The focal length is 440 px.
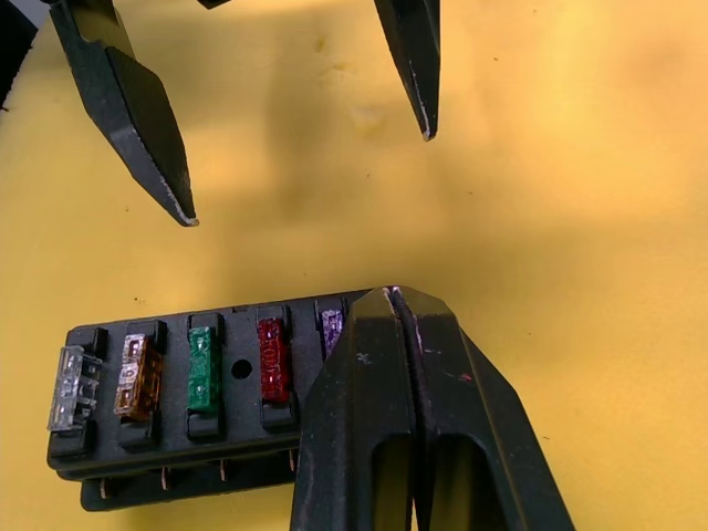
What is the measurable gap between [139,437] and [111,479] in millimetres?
24

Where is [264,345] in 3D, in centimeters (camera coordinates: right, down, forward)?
(-2.0, 2.0, 10.1)

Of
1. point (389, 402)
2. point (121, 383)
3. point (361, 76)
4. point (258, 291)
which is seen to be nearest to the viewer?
point (389, 402)

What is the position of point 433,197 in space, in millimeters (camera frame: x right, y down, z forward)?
(29, -23, 153)

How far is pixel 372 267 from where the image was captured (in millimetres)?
144

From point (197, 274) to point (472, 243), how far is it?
0.317 ft

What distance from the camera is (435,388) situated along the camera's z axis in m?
0.06

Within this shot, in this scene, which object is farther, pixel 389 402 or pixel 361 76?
pixel 361 76

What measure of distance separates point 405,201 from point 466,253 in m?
0.03

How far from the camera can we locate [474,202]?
0.15 meters

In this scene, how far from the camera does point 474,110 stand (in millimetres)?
168

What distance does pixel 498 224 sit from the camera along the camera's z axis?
14.5 centimetres

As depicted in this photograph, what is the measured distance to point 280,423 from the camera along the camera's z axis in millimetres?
93

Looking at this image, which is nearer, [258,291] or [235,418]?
[235,418]

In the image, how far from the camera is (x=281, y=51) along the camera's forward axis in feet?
0.66

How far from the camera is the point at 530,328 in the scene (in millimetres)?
127

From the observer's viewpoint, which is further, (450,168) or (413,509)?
(450,168)

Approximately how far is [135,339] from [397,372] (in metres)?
0.07

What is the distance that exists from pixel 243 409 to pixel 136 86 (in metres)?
0.09

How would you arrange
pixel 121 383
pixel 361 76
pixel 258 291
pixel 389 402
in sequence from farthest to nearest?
1. pixel 361 76
2. pixel 258 291
3. pixel 121 383
4. pixel 389 402

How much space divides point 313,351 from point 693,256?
0.12 meters

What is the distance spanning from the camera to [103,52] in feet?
0.36

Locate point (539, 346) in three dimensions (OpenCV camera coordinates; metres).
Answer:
(0.055, 0.025, 0.125)
